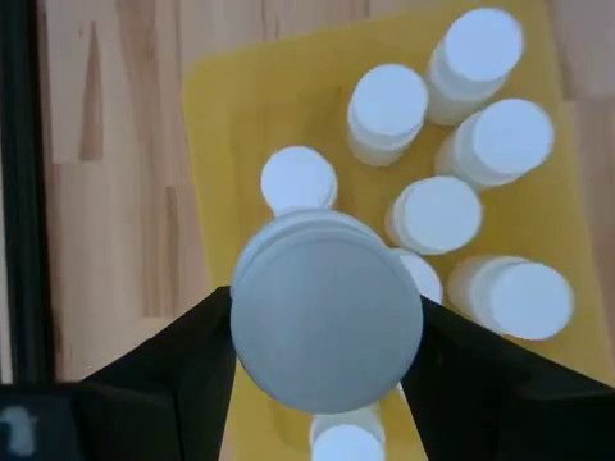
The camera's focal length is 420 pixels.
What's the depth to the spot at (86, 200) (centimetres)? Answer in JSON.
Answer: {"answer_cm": 29.3}
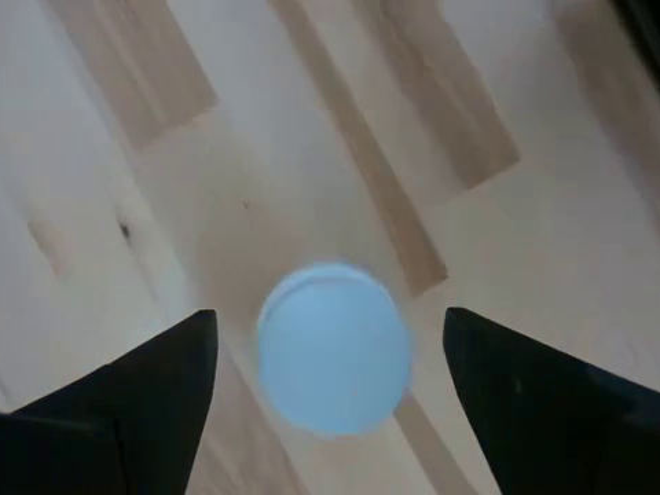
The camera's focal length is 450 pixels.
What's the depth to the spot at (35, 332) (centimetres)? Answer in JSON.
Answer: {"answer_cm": 16.6}
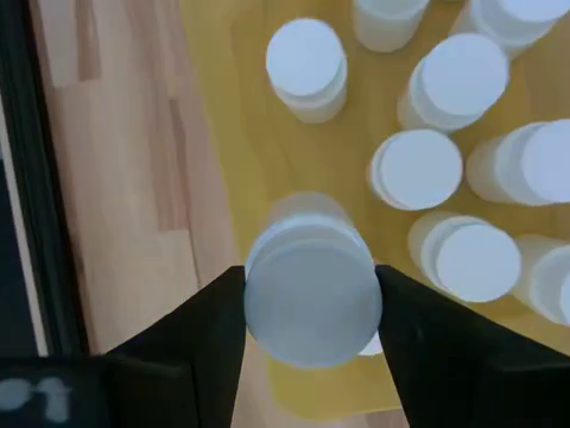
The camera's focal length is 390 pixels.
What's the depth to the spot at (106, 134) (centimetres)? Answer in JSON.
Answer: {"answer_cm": 27.4}
